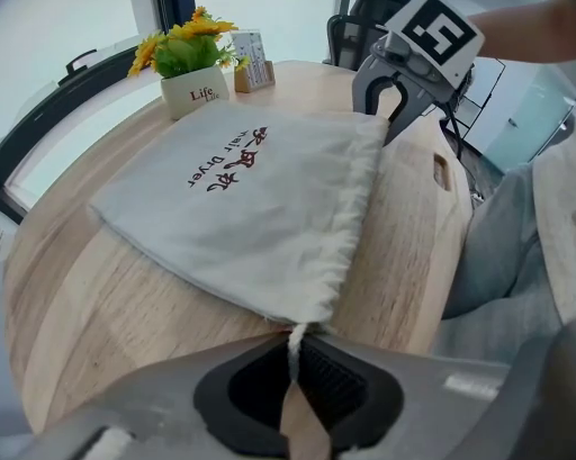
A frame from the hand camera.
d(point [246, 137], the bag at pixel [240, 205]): 10 centimetres.
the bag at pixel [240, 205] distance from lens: 14 centimetres.
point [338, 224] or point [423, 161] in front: Point [338, 224].
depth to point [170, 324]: 9 centimetres.
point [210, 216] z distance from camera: 13 centimetres.
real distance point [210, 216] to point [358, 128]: 17 centimetres.
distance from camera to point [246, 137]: 19 centimetres.
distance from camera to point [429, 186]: 18 centimetres.
